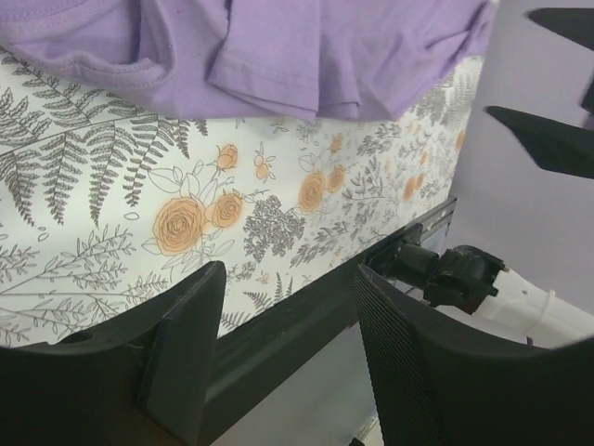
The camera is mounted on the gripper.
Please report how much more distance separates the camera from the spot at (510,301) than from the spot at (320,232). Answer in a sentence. The extra depth of the spot at (510,301) over the spot at (320,232) is 7.5 cm.
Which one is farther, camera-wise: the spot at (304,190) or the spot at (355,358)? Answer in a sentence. Ranking the spot at (304,190) and the spot at (355,358) by depth, the farther comes out as the spot at (355,358).
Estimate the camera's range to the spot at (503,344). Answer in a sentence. The camera is separated from the spot at (503,344) by 6.8 cm.
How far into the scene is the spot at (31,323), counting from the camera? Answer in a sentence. From where the picture was taken, the spot at (31,323) is about 18.6 cm away.
